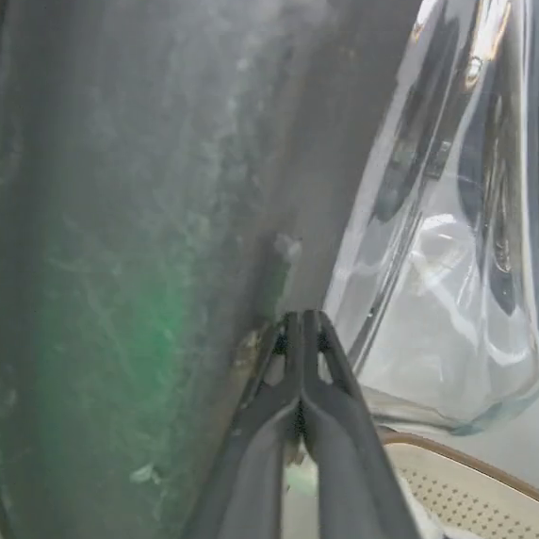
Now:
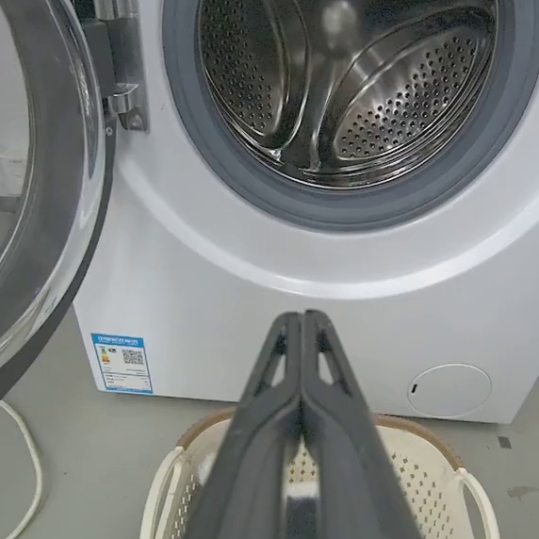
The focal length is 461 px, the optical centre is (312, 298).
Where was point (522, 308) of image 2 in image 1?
out of view
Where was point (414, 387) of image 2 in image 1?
out of view
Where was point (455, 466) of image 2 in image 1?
out of view
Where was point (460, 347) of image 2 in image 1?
out of view
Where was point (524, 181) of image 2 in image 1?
out of view
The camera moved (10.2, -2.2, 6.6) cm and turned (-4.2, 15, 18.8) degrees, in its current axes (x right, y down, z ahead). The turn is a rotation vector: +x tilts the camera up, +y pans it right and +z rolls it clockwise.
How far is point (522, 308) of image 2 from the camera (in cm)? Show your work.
Same point in image 1: out of view, so can't triangulate
Estimated depth ≈ 54.0 cm
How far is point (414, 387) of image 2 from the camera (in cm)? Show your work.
Same point in image 1: out of view, so can't triangulate
Estimated depth ≈ 62.8 cm
